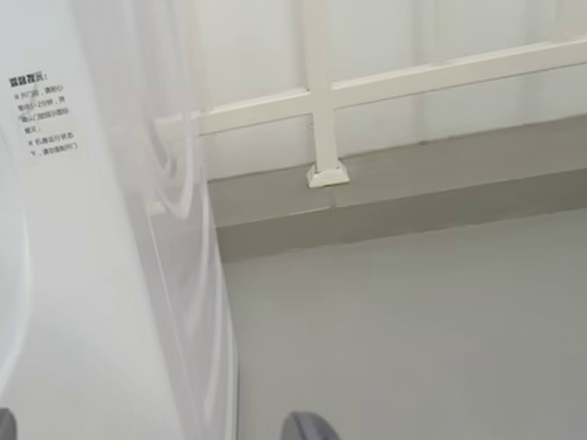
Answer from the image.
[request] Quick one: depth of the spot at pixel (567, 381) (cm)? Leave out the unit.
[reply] 82.8
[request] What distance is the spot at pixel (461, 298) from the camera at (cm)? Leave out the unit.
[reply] 101.7
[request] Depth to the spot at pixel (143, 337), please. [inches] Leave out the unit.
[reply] 16.5
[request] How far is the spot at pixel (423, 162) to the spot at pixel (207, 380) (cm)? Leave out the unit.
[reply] 80.9
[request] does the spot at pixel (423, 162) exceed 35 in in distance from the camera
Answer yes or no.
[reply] Yes
